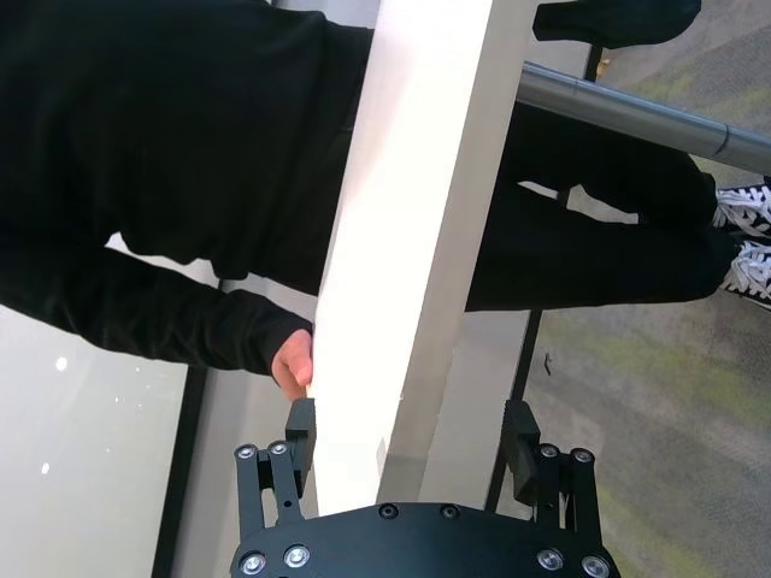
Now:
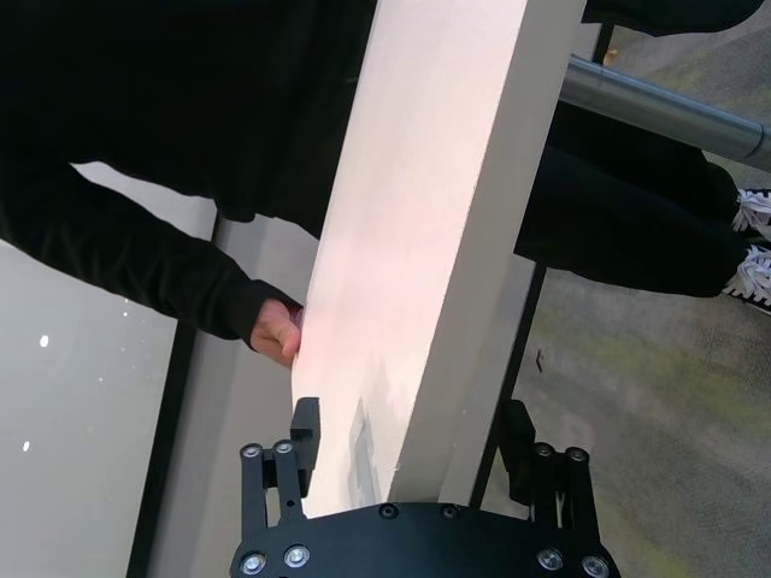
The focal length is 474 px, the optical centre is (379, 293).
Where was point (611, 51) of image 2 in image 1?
[603, 60]
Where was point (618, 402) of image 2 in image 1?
[626, 401]
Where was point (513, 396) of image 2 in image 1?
[523, 399]
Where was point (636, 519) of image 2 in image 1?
[648, 516]
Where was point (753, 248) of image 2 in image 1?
[746, 244]
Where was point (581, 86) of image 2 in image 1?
[558, 95]
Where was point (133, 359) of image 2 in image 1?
[151, 375]
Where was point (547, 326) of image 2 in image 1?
[553, 330]
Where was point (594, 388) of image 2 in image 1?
[602, 388]
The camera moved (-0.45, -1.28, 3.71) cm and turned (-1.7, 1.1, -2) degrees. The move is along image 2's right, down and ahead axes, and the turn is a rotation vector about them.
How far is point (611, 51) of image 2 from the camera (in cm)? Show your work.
Same point in image 1: (603, 60)
Lens distortion: small
Corrected for the turn = (603, 60) rotated by (1.7, -1.1, 2) degrees = (603, 52)
Shift in x = 603 − 611 = -8 px, too small to triangulate
Depth by eye ≈ 142.6 cm
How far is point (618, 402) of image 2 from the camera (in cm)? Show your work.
Same point in image 1: (626, 401)
Lens distortion: small
Corrected for the turn = (626, 401) rotated by (1.7, -1.1, 2) degrees = (609, 394)
Shift in x = 609 − 618 = -9 px, too small to triangulate
Depth by eye ≈ 111.3 cm
